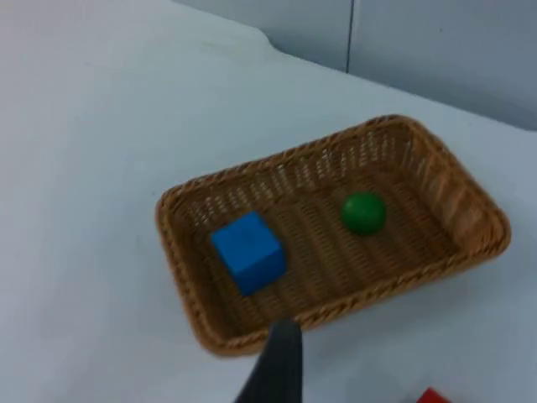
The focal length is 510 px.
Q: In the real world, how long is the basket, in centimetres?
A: 29.4 cm
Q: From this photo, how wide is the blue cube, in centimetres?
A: 5.2 cm
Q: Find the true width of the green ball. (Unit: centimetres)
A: 4.3 cm
